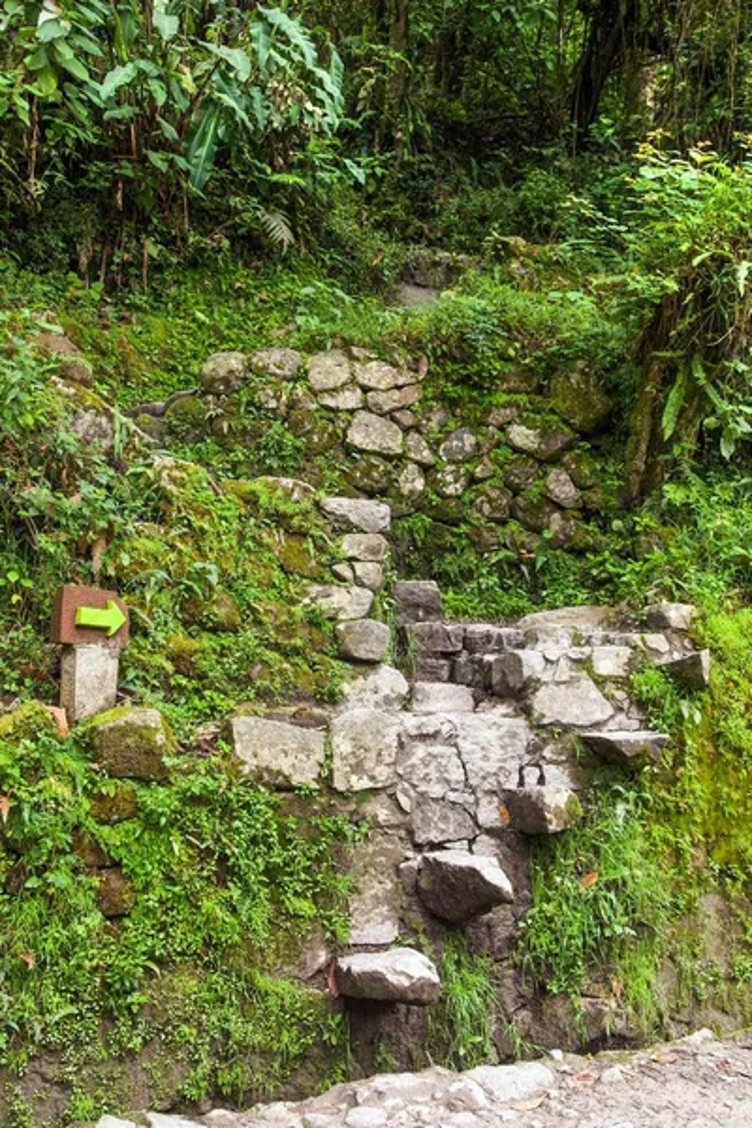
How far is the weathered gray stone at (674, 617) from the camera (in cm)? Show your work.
Opposite edges: (644, 614), (696, 618)
Physical size ~ 25.5 cm
Size in pixels = sqrt((696 - 644)**2 + (618 - 614)**2) = 52 px
Focal length ~ 880 px
Distance from the camera = focal length * physical size / size in pixels = 880 * 25.5 / 52 = 431.5 cm
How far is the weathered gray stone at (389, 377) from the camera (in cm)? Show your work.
Opposite edges: (354, 374), (416, 377)
Physical size ~ 40.2 cm
Size in pixels = sqrt((416 - 354)**2 + (377 - 374)**2) = 62 px
Distance from the camera = focal length * physical size / size in pixels = 880 * 40.2 / 62 = 570.6 cm
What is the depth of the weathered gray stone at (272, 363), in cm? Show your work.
Opposite edges: (250, 357), (301, 368)
Physical size ~ 32.6 cm
Size in pixels = sqrt((301 - 250)**2 + (368 - 357)**2) = 52 px
Distance from the camera = focal length * physical size / size in pixels = 880 * 32.6 / 52 = 551.7 cm
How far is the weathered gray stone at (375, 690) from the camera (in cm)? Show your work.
Opposite edges: (343, 688), (409, 687)
Physical size ~ 30.0 cm
Size in pixels = sqrt((409 - 343)**2 + (688 - 687)**2) = 66 px
Distance from the camera = focal length * physical size / size in pixels = 880 * 30.0 / 66 = 400.0 cm
